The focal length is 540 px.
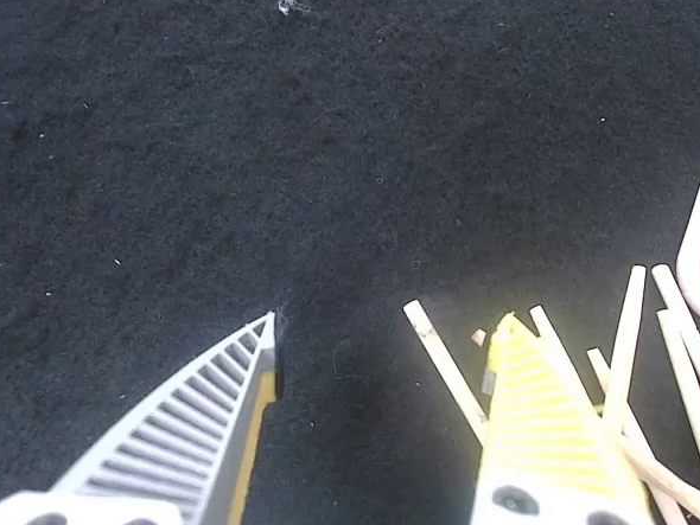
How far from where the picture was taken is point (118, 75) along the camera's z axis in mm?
197

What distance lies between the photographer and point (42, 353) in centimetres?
16.1

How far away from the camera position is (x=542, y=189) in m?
0.203

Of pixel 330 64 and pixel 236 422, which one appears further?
pixel 330 64

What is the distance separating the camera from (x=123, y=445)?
0.084 meters

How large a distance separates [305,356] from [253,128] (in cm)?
8.5

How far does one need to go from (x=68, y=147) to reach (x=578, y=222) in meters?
0.183

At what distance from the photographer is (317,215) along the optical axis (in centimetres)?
18.7

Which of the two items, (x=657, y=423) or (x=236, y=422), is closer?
(x=236, y=422)

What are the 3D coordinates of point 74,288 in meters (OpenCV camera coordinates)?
(-0.087, 0.008, 0.169)

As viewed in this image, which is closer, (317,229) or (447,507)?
(447,507)

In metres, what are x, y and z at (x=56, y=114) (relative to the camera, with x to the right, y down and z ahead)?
(-0.104, -0.052, 0.188)

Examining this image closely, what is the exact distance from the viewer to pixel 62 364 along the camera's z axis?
0.527 feet

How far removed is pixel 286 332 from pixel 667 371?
0.419 feet

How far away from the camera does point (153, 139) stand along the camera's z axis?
190 mm

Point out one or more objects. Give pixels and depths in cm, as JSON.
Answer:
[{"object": "counter", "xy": [326, 117], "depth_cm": 20.2}]

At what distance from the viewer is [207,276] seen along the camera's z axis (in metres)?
0.175

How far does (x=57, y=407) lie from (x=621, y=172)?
0.211 m
